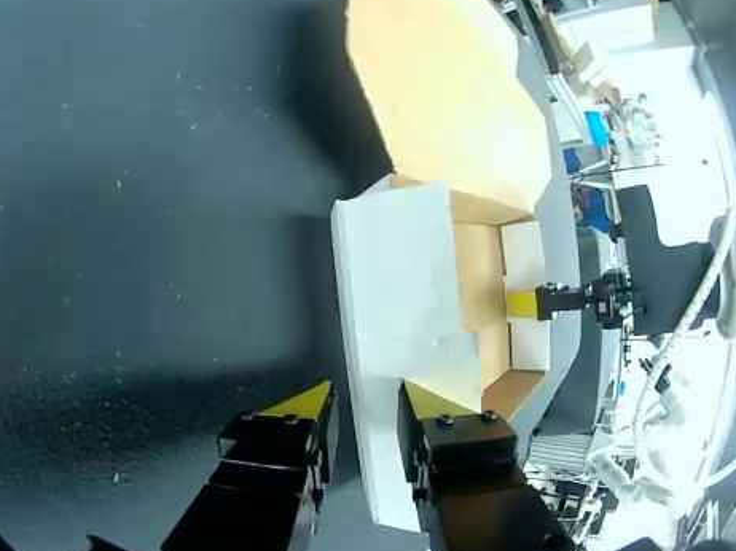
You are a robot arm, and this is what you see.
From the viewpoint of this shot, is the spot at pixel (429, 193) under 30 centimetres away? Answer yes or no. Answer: Yes.
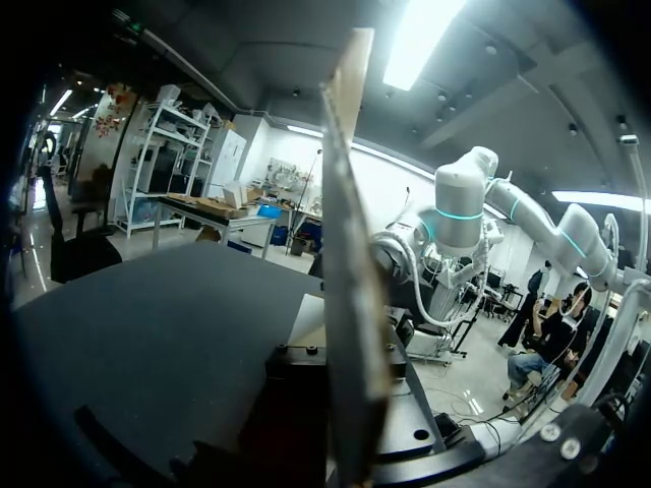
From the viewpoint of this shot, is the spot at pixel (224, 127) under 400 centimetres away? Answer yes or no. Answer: Yes.
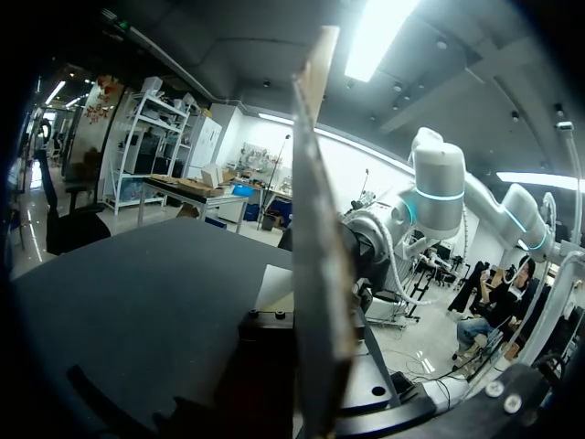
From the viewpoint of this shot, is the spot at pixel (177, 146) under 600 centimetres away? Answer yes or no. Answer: Yes.
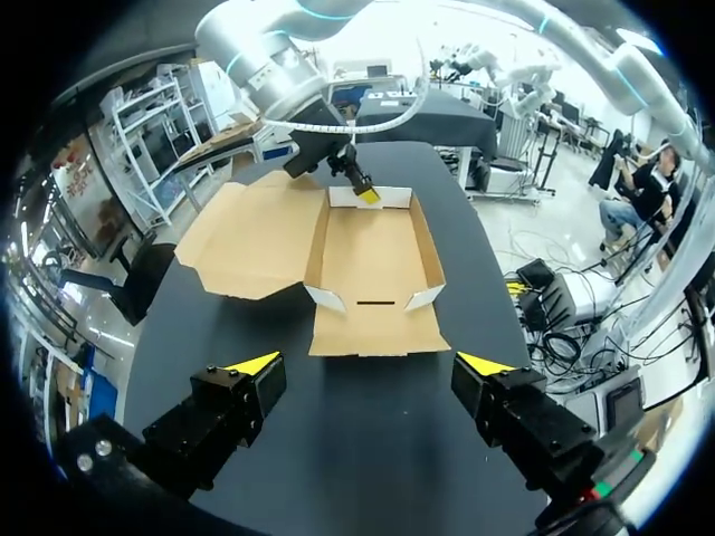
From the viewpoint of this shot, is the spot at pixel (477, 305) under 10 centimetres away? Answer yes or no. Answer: No.
